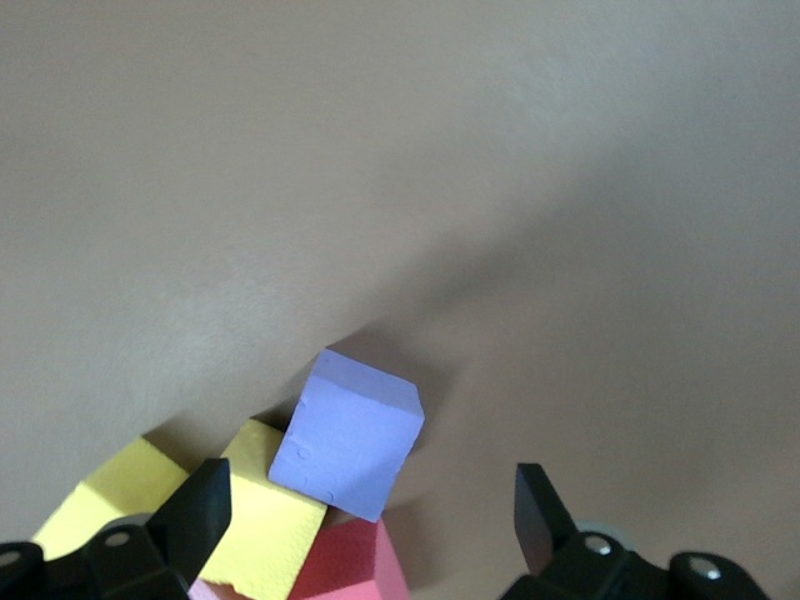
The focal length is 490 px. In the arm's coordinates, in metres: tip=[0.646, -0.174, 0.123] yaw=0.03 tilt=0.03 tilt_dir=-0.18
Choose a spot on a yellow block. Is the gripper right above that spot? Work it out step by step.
Yellow block: pixel (263, 550)
Going straight down, the gripper lands at: (378, 420)
Offset right in the image ≈ -0.058 m
Offset up in the image ≈ -0.064 m
Image right, in the arm's axes = (cos(yaw), sin(yaw)) = (cos(0.03), sin(0.03)) = (1.000, 0.030)
Image up, in the arm's axes = (-sin(yaw), cos(yaw)) = (-0.030, 1.000)
Move = offset right * image right + offset up * image up = -0.058 * (1.000, 0.030) + (-0.064) * (-0.030, 1.000) = (-0.056, -0.066) m
Goal = tip + move = (0.646, -0.174) + (-0.056, -0.066) = (0.590, -0.240) m
Distance to move = sqrt((-0.056)^2 + (-0.066)^2) = 0.087 m
Lined up (within 0.02 m)? 0.087 >= 0.02, so no
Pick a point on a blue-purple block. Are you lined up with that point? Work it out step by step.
Blue-purple block: pixel (356, 421)
Going straight down, the gripper lands at: (378, 420)
Offset right in the image ≈ -0.011 m
Offset up in the image ≈ -0.001 m
Image right, in the arm's axes = (cos(yaw), sin(yaw)) = (cos(0.03), sin(0.03)) = (1.000, 0.030)
Image up, in the arm's axes = (-sin(yaw), cos(yaw)) = (-0.030, 1.000)
Move = offset right * image right + offset up * image up = -0.011 * (1.000, 0.030) + (-0.001) * (-0.030, 1.000) = (-0.011, -0.001) m
Goal = tip + move = (0.646, -0.174) + (-0.011, -0.001) = (0.635, -0.175) m
Distance to move = sqrt((-0.011)^2 + (-0.001)^2) = 0.011 m
Lined up (within 0.02 m)? 0.011 < 0.02, so yes
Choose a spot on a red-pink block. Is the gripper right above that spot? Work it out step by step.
Red-pink block: pixel (351, 563)
Going straight down, the gripper lands at: (378, 420)
Offset right in the image ≈ -0.018 m
Offset up in the image ≈ -0.088 m
Image right, in the arm's axes = (cos(yaw), sin(yaw)) = (cos(0.03), sin(0.03)) = (1.000, 0.030)
Image up, in the arm's axes = (-sin(yaw), cos(yaw)) = (-0.030, 1.000)
Move = offset right * image right + offset up * image up = -0.018 * (1.000, 0.030) + (-0.088) * (-0.030, 1.000) = (-0.015, -0.089) m
Goal = tip + move = (0.646, -0.174) + (-0.015, -0.089) = (0.631, -0.263) m
Distance to move = sqrt((-0.015)^2 + (-0.089)^2) = 0.090 m
Lined up (within 0.02 m)? 0.090 >= 0.02, so no
